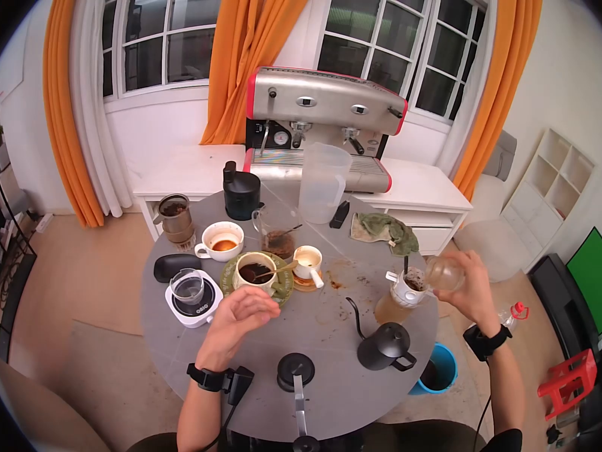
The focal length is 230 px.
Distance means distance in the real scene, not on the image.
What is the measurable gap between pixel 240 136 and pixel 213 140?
160mm

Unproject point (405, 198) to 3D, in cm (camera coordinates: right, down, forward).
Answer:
(51.9, -13.7, 106.8)

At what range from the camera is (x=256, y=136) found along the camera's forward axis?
35.87 inches

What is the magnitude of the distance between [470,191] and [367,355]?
1759 mm

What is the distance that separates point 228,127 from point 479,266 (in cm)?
125.3

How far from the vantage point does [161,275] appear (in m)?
0.469

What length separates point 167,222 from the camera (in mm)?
476

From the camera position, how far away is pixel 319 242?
0.645 metres

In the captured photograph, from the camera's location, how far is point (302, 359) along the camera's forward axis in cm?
29.8

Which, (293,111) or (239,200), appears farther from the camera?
(293,111)

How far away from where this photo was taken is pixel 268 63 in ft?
3.137

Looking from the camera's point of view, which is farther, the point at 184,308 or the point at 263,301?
the point at 184,308

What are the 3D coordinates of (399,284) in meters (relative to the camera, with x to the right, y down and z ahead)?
(0.187, 0.112, 0.405)

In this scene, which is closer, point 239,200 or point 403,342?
point 403,342

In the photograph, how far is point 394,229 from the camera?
0.680 meters

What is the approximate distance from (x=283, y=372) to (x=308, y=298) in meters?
0.231

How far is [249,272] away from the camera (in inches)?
19.98

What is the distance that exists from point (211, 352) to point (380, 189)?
0.884 meters

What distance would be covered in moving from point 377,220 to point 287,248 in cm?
30.1

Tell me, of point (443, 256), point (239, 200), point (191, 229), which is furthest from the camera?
point (239, 200)

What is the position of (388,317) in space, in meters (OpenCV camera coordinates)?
(0.194, 0.204, 0.461)

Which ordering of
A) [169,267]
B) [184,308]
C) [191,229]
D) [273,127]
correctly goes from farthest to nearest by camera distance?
1. [273,127]
2. [191,229]
3. [169,267]
4. [184,308]

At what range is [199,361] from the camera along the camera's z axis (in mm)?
281
